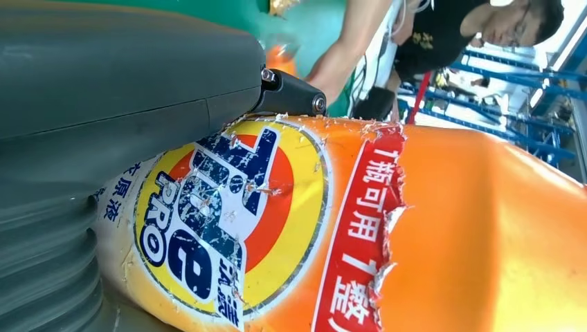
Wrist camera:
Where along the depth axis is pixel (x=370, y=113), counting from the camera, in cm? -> Approximately 104.4 cm
